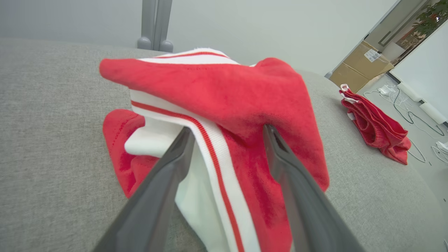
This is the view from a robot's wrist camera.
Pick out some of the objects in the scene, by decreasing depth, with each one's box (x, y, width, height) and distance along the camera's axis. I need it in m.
- cardboard box: [330, 41, 64, 52]; 1.044 m
- folded red cloth: [339, 84, 72, 81]; 0.313 m

